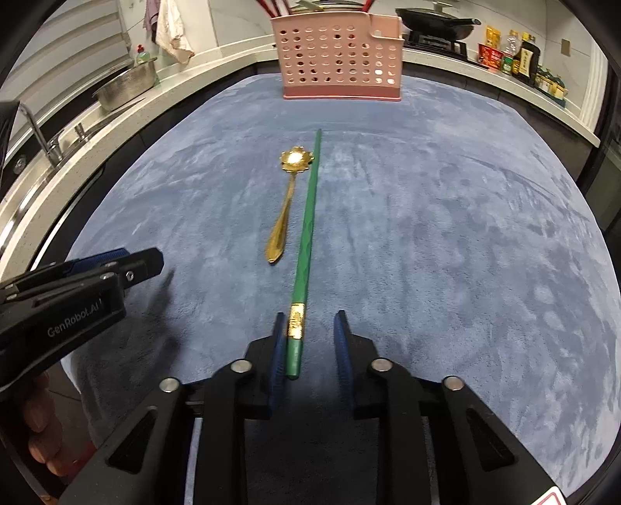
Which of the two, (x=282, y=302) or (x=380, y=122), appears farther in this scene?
(x=380, y=122)

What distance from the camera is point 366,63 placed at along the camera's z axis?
249mm

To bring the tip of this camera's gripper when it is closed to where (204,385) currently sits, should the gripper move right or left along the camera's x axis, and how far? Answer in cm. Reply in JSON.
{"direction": "left", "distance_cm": 3.9}

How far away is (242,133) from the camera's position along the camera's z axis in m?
0.260

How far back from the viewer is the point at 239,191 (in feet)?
0.637

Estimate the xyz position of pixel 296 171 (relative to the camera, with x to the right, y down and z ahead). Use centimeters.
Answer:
(-1.4, -7.8, 19.8)

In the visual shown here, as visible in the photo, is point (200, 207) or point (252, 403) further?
point (200, 207)

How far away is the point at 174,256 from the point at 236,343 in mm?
89

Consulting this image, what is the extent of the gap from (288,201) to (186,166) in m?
0.153

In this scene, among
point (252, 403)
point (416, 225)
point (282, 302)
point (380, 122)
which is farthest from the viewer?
point (380, 122)

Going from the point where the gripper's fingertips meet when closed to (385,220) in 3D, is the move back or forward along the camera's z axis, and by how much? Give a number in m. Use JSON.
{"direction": "forward", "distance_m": 0.031}

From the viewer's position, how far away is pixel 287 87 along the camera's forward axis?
302 mm

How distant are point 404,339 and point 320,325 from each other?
0.046 metres

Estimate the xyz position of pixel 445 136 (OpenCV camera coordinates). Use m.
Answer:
(0.157, -0.148, 0.224)

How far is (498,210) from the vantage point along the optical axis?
15.6cm

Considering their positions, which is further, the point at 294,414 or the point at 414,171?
the point at 414,171

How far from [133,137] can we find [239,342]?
17.65 inches

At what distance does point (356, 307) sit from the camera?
5.08 inches

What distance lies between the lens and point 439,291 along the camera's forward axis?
12.7 centimetres

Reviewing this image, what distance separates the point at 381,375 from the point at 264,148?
233 millimetres

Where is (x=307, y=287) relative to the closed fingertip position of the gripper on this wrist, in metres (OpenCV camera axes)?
(-0.004, -0.022, 0.007)

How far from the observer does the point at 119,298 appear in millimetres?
70

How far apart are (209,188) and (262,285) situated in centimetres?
12.0

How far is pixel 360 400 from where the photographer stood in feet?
0.208

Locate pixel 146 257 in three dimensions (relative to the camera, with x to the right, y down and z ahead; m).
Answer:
(-0.103, -0.002, 0.124)

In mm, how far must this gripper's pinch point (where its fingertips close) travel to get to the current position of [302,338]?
11

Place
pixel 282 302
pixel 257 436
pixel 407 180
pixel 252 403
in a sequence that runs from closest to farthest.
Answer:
pixel 252 403, pixel 257 436, pixel 282 302, pixel 407 180
